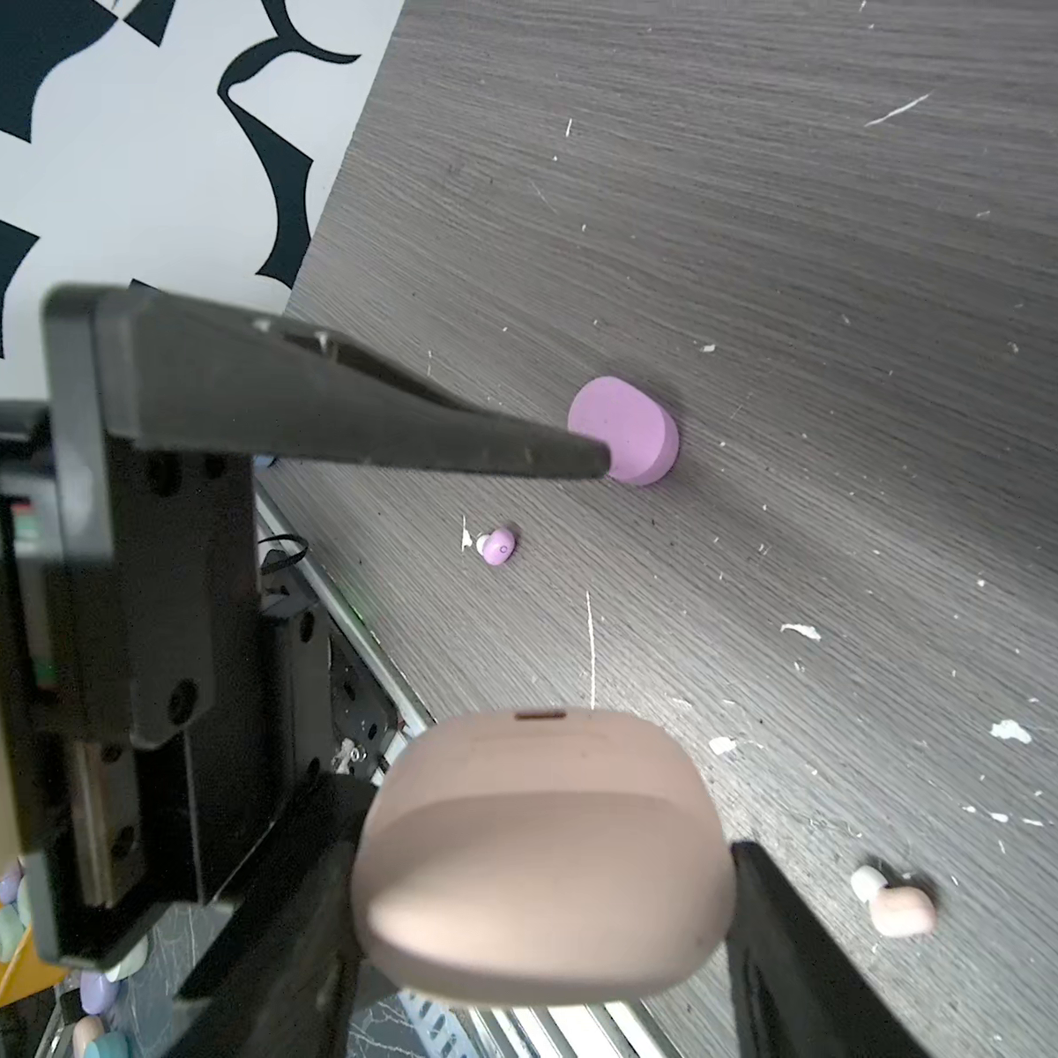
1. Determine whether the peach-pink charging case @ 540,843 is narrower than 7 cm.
yes
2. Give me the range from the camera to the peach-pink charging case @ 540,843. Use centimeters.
8.6 cm
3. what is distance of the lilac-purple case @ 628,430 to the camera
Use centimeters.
28.9 cm
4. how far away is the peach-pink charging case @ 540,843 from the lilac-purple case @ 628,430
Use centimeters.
22.5 cm
